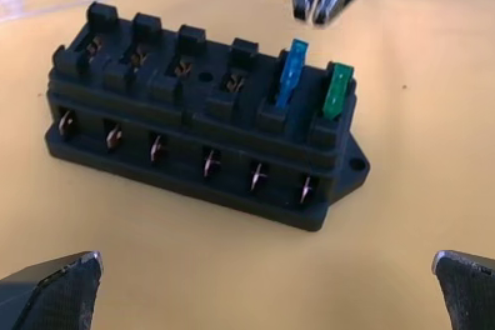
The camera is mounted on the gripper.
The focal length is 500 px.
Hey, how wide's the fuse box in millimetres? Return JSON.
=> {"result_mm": 52}
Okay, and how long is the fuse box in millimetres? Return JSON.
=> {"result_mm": 102}
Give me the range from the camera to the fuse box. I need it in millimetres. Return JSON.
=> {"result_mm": 149}
